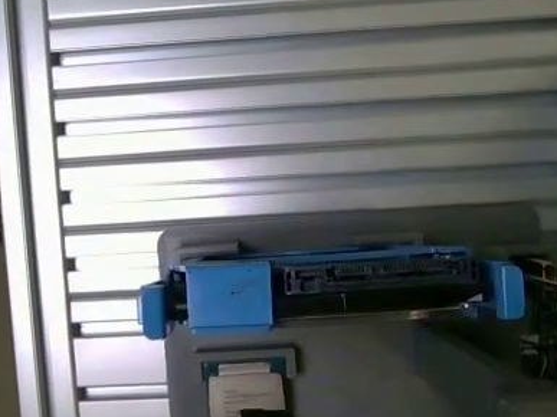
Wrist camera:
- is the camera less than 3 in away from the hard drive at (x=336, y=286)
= No
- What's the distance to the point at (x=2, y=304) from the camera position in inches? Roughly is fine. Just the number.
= 43
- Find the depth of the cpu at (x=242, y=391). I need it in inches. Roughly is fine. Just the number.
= 12
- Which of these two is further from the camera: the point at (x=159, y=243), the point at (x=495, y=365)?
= point at (x=159, y=243)
